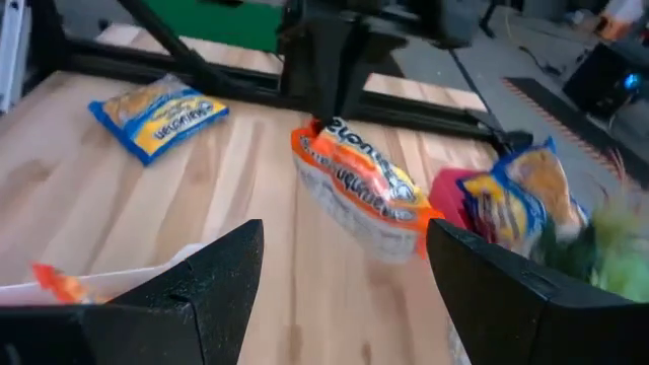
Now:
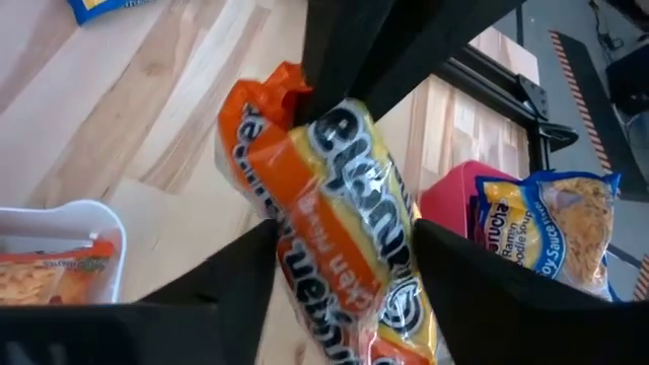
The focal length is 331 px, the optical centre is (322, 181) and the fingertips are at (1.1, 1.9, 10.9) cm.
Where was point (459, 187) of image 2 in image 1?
[446, 193]
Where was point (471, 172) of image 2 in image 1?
[449, 179]
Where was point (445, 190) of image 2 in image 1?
[436, 197]
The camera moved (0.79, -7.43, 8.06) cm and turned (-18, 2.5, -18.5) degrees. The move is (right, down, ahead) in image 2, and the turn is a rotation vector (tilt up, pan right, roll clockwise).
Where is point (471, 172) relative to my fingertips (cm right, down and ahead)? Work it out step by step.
In image 1: (449, 179)
Lens distortion: small
Corrected for the turn = (449, 179) rotated by (18, -2.5, 18.5) degrees = (448, 114)
Disparity in y = 114 - 172 = -58 px
Pixels from centre = 114 - 181 = -67 px
Depth = (focal length * move down - pixels from centre * move ahead) / disparity = (331 * (-7.43) - (-67) * 8.06) / (-58) = (-2459.33 - (-540.02)) / (-58) = -1919.31 / (-58) = 33.1 cm
Right of the camera = (x - centre x) * depth / focal length = (471 - 322) * 33.1 / 331 = 14.9 cm
Down from the camera = (y - centre y) * depth / focal length = (172 - 181) * 33.1 / 331 = -0.9 cm
Offset = (right, down, depth) - fingertips = (14.9, -0.9, 33.1) - (1.1, 1.9, 10.9) = (13.8, -2.8, 22.2) cm
Between the fingers? no
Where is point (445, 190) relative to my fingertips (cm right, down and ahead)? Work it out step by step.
In image 1: (436, 197)
Lens distortion: small
Corrected for the turn = (436, 197) rotated by (18, -2.5, 18.5) degrees = (428, 127)
Disparity in y = 127 - 190 = -63 px
Pixels from centre = 127 - 181 = -54 px
Depth = (focal length * move down - pixels from centre * move ahead) / disparity = (331 * (-7.43) - (-54) * 8.06) / (-63) = (-2459.33 - (-435.24)) / (-63) = -2024.09 / (-63) = 32.1 cm
Right of the camera = (x - centre x) * depth / focal length = (445 - 322) * 32.1 / 331 = 11.9 cm
Down from the camera = (y - centre y) * depth / focal length = (190 - 181) * 32.1 / 331 = 0.9 cm
Offset = (right, down, depth) - fingertips = (11.9, 0.9, 32.1) - (1.1, 1.9, 10.9) = (10.8, -1.0, 21.2) cm
Between the fingers? no
